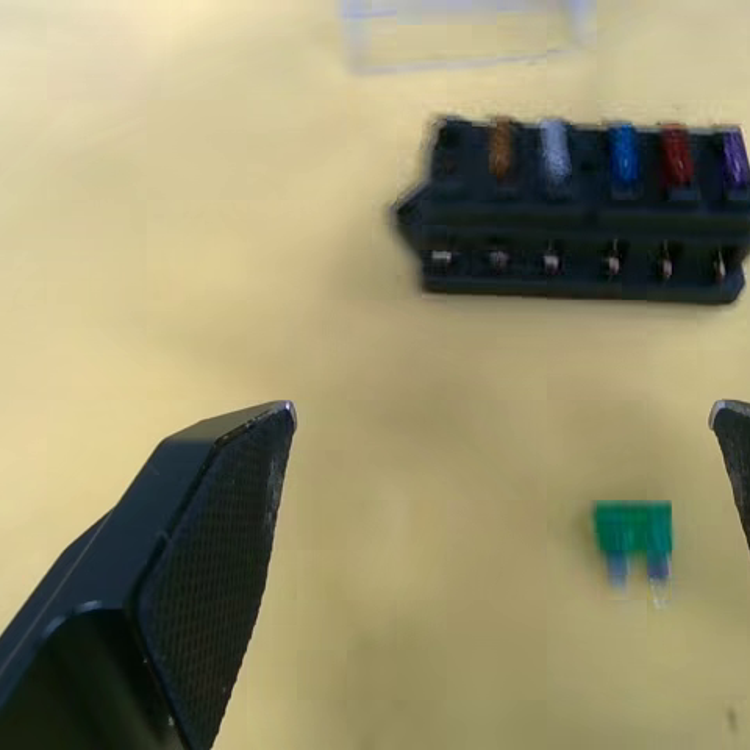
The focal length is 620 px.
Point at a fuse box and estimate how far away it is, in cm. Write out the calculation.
Location: (580, 211)
Endpoints: (576, 297), (583, 126)
Span in the image = √((583 − 576)² + (297 − 126)²) = 171 px
Actual span ≈ 4.8 cm
Depth = focal length × actual span / span in the image = 620 × 4.8 / 171 = 17.4 cm
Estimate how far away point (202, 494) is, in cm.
6.7
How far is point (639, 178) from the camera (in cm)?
16.2
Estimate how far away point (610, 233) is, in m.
0.164
